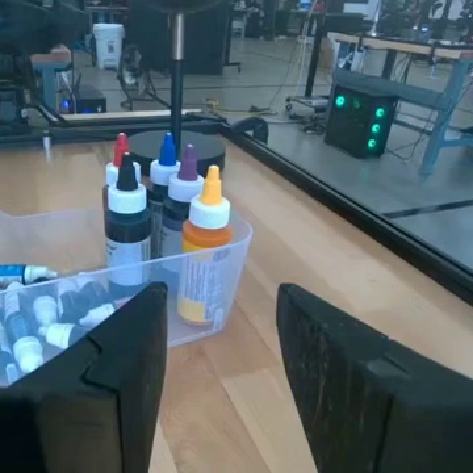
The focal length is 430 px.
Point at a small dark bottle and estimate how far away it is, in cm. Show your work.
Position in the image: (125, 224)
Endpoints: (105, 225), (150, 225)
Span in pixels = 150 - 105 = 45 px
Actual span: about 3.2 cm
Distance = focal length * actual span / span in pixels = 430 * 3.2 / 45 = 30.6 cm
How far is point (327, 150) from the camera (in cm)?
360.2
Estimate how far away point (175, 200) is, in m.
0.33
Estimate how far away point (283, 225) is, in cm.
48.1
